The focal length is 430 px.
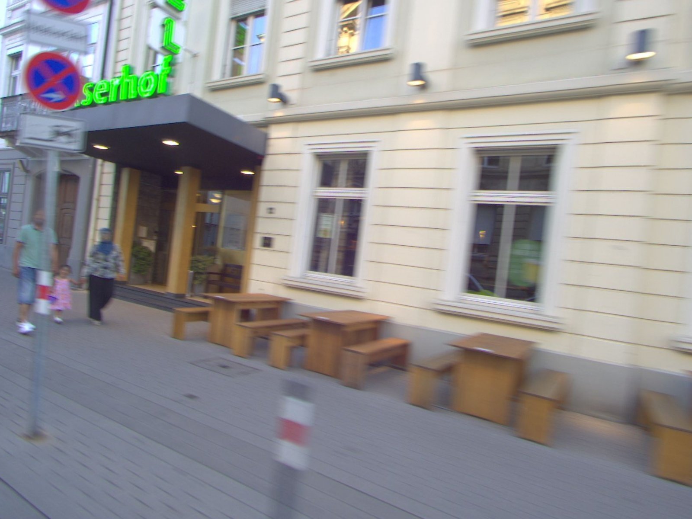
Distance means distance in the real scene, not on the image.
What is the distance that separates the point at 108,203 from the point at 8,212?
5.82 m

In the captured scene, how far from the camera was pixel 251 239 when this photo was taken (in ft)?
28.7

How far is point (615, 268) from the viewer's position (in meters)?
5.34

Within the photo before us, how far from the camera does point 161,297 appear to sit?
9.98 meters

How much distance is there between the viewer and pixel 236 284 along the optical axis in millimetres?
10806

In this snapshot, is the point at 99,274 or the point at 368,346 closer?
the point at 368,346

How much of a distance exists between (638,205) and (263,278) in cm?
605

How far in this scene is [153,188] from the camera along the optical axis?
1222 centimetres

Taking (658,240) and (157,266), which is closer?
(658,240)

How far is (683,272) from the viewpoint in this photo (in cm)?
512

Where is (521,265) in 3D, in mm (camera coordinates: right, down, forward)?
(2489, 88, 6070)

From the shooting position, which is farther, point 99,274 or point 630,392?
point 99,274

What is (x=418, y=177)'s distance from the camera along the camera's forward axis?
265 inches

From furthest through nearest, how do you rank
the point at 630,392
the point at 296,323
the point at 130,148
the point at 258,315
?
1. the point at 130,148
2. the point at 258,315
3. the point at 296,323
4. the point at 630,392

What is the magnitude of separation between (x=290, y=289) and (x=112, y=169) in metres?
6.78

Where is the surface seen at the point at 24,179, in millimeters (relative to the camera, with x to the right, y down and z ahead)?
(-10338, -2454, 13732)

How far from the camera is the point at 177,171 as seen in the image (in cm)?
1108

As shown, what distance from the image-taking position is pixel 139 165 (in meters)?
11.0

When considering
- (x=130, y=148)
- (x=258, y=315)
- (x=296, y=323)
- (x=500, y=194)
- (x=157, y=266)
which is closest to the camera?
(x=500, y=194)

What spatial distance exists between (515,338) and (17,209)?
15539 millimetres

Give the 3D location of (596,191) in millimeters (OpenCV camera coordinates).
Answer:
(3216, -833, 5522)

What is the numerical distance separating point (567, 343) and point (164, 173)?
1050 cm

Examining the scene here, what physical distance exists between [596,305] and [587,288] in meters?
0.23
